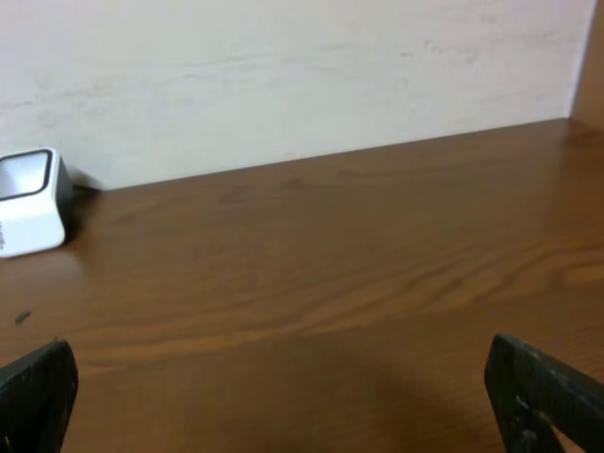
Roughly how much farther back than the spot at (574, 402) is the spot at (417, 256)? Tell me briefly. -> Just about 0.324 meters.
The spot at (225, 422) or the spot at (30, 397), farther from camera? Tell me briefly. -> The spot at (225, 422) is the farther one.
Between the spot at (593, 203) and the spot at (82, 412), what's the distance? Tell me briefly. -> I get 0.515 meters.
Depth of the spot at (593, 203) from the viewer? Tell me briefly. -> It's roughly 0.450 meters from the lens.
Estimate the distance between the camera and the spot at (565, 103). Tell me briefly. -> It's about 0.648 meters away.
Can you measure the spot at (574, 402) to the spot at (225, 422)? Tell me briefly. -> Close to 0.233 meters.
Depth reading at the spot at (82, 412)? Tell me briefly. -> 0.271 meters from the camera.
